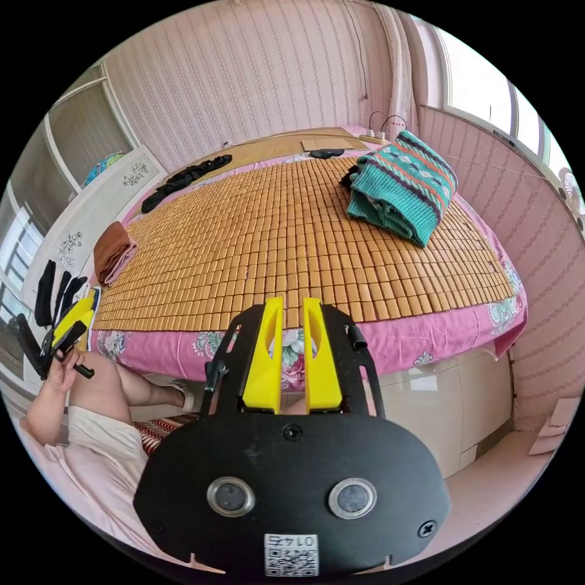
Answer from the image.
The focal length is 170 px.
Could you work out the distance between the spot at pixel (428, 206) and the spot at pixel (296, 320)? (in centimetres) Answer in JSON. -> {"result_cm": 43.0}
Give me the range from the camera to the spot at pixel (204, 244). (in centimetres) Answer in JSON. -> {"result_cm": 46.8}
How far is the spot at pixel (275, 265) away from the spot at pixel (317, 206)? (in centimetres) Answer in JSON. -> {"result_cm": 23.8}
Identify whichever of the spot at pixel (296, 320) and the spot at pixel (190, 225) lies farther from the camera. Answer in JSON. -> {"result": "spot at pixel (190, 225)"}
